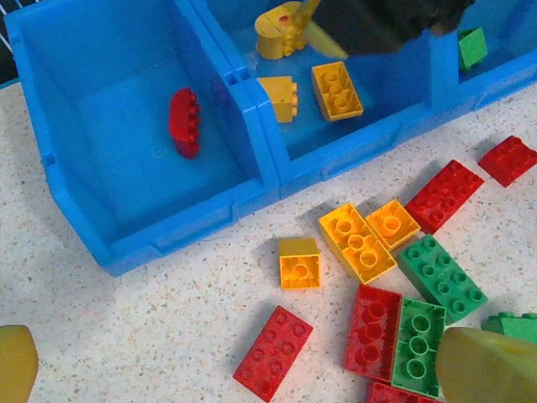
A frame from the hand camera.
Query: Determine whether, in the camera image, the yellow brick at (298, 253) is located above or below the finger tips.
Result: above
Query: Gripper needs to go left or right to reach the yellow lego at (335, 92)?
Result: right
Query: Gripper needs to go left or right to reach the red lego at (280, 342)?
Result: right
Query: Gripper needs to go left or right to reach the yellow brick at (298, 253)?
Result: right
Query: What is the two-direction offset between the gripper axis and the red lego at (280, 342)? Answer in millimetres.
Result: 35 mm right and 159 mm down
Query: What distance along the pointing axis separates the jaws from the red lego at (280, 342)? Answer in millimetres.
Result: 155 mm
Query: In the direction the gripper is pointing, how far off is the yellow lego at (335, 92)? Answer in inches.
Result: 13.1 in
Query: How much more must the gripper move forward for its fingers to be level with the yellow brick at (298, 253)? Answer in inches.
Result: 7.9 in
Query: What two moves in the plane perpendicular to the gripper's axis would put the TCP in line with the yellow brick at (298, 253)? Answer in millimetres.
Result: 50 mm right and 110 mm down
